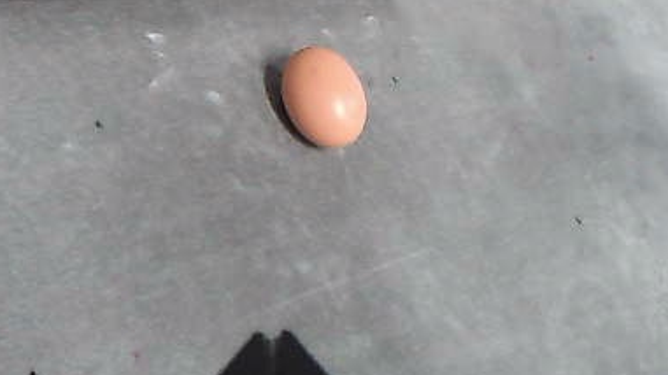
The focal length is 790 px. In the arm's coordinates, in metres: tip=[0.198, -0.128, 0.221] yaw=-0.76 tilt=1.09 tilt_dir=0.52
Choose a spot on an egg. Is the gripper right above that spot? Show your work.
Egg: at (321, 86)
Spot straight below the gripper: below the image
Gap right in the image: about 0.117 m
Gap up in the image: about 0.245 m
Image right, in the arm's axes = (cos(yaw), sin(yaw)) = (cos(-0.76), sin(-0.76)) = (0.725, -0.689)
Image up, in the arm's axes = (-sin(yaw), cos(yaw)) = (0.689, 0.725)
Move = gap right * image right + gap up * image up = 0.117 * (0.725, -0.689) + 0.245 * (0.689, 0.725) = (0.254, 0.097) m
Target = tip + move = (0.198, -0.128) + (0.254, 0.097) = (0.452, -0.031) m
Distance to move = sqrt(0.254^2 + 0.097^2) = 0.272 m
Lined up (within 0.02 m)? 0.272 >= 0.02, so no
